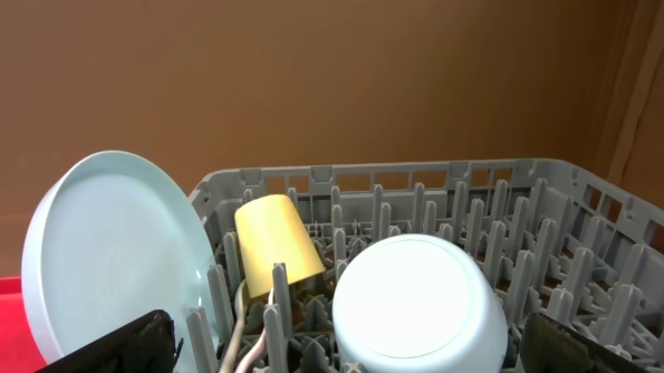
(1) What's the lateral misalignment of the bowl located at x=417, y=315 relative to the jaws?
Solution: right 4.1 cm
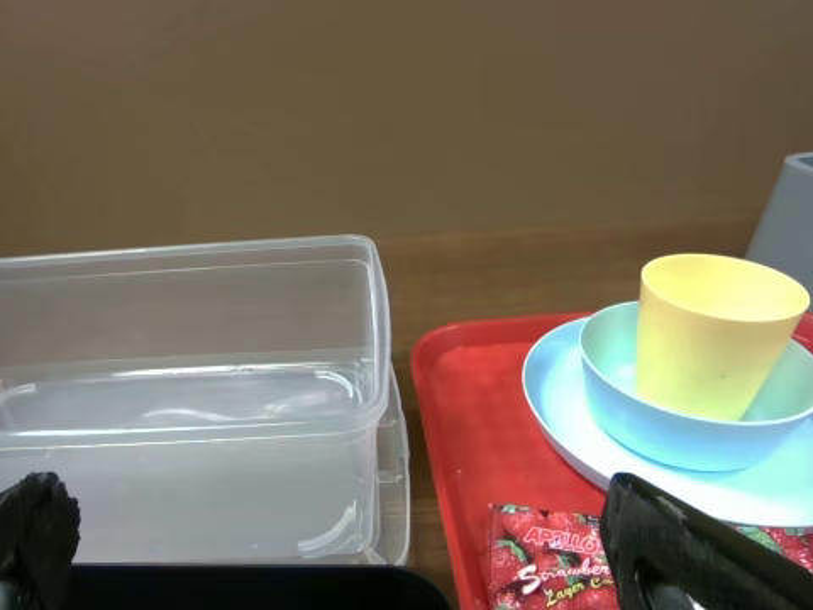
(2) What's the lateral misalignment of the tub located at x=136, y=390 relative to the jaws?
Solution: left 14.8 cm
